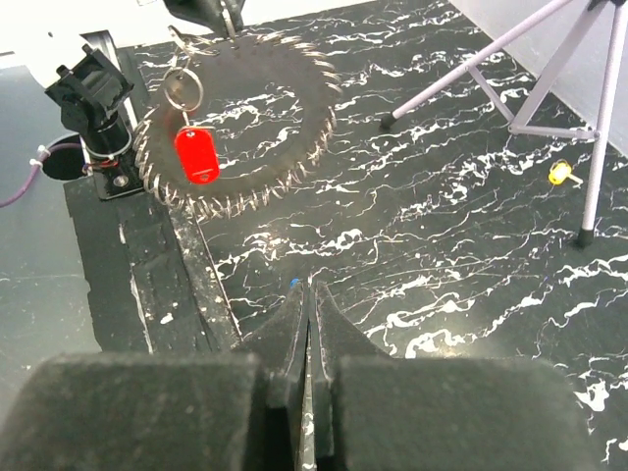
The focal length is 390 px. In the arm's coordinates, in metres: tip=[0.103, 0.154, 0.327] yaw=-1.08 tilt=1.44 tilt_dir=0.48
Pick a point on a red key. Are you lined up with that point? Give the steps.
Red key: at (194, 147)
Going straight down, the gripper lands at: (294, 417)
Offset right in the image ≈ -0.068 m
Offset up in the image ≈ 0.104 m
Image right, in the arm's axes = (cos(yaw), sin(yaw)) = (cos(-1.08), sin(-1.08)) = (0.471, -0.882)
Image up, in the arm's axes = (-sin(yaw), cos(yaw)) = (0.882, 0.471)
Move = offset right × image right + offset up × image up = -0.068 × (0.471, -0.882) + 0.104 × (0.882, 0.471) = (0.060, 0.109) m
Goal = tip + move = (0.103, 0.154) + (0.060, 0.109) = (0.163, 0.263) m
Length of the move = √(0.060² + 0.109²) = 0.124 m
Lined up (within 0.02 m)? 0.124 ≥ 0.02, so no
